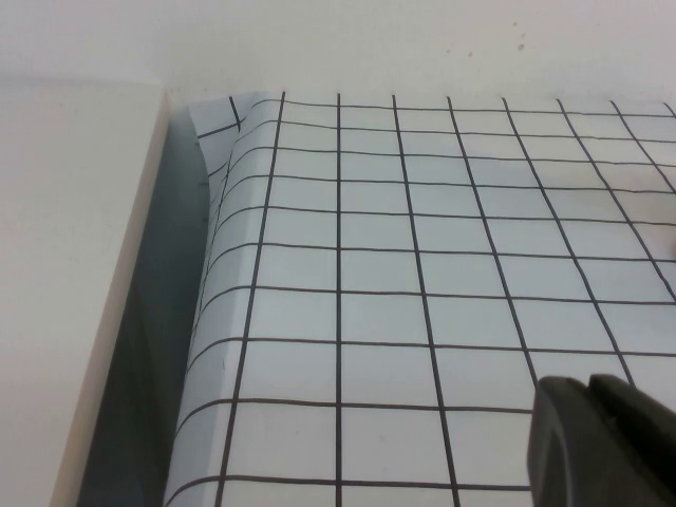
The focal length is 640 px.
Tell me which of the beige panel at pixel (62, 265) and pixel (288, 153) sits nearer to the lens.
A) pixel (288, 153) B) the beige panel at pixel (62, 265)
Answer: B) the beige panel at pixel (62, 265)
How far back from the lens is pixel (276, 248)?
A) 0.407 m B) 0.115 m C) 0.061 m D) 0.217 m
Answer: A) 0.407 m
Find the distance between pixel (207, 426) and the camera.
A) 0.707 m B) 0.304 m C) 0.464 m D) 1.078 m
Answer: B) 0.304 m
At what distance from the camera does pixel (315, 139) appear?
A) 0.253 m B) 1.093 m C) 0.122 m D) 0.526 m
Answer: D) 0.526 m
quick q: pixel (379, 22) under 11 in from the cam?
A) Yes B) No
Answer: B) No
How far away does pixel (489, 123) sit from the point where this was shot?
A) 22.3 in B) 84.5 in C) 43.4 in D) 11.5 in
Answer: A) 22.3 in
